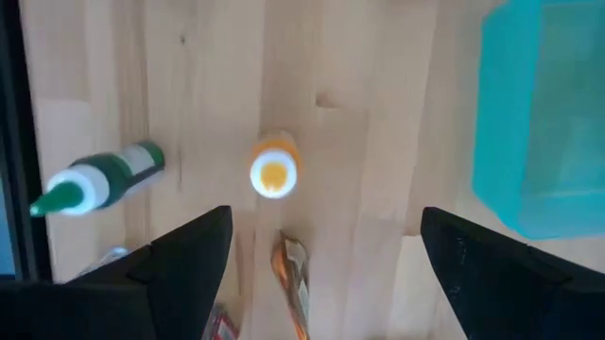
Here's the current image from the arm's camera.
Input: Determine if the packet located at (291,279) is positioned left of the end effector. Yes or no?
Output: yes
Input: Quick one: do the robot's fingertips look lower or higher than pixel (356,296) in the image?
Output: higher
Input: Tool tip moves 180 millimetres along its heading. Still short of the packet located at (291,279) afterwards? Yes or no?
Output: no
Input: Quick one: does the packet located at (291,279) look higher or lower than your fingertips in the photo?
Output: lower
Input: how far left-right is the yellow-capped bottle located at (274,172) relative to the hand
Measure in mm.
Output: 25 millimetres left
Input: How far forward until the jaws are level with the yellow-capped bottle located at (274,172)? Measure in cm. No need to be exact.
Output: 6 centimetres
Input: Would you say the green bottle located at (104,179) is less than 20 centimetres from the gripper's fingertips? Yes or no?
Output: yes
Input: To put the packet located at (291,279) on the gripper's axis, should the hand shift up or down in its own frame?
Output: down
